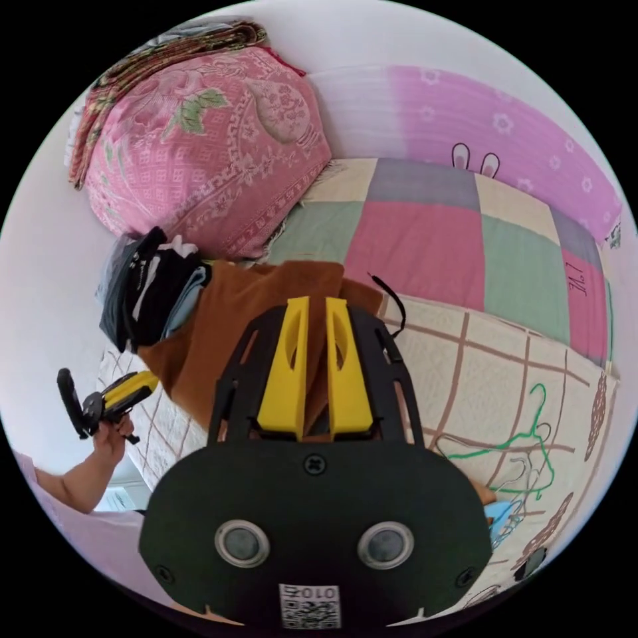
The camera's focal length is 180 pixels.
Input: What's the distance from my viewpoint to the spot at pixel x=460, y=347 (mm)?
Output: 262
Input: Which is nearest the camera out of the spot at pixel x=189, y=346 and the spot at pixel x=342, y=230?
Output: spot at pixel x=189, y=346
Input: how far behind the spot at pixel x=216, y=267, depth-wise, is the spot at pixel x=275, y=209 (mm)?
Output: 177
Input: Which of the spot at pixel x=458, y=413 and the spot at pixel x=163, y=426 is the camera farther from?
Output: spot at pixel x=163, y=426
